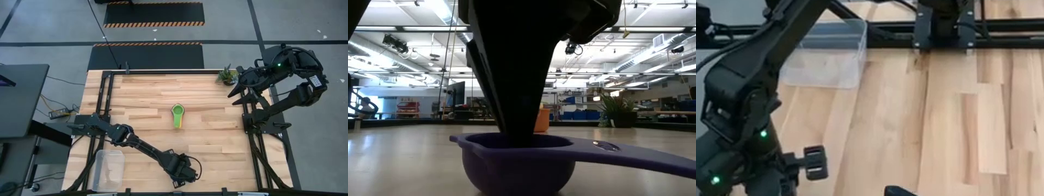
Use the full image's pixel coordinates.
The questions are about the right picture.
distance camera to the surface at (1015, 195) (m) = 0.593
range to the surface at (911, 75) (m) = 0.793
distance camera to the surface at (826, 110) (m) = 0.740
